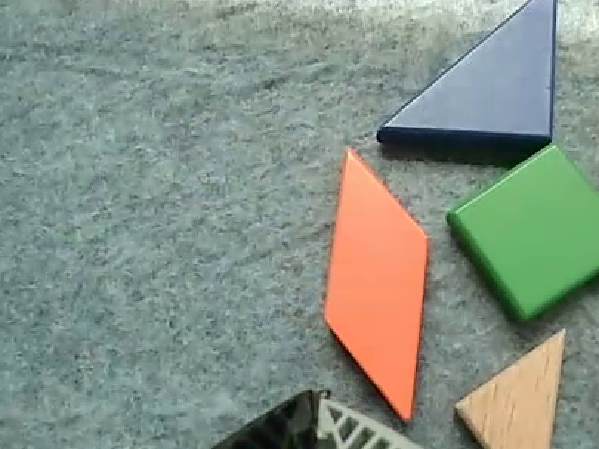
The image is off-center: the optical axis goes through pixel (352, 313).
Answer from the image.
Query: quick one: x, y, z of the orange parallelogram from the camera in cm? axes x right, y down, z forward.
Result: (0.7, -1.7, 17.5)
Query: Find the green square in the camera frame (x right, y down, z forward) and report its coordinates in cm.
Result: (4.8, -2.1, 17.4)
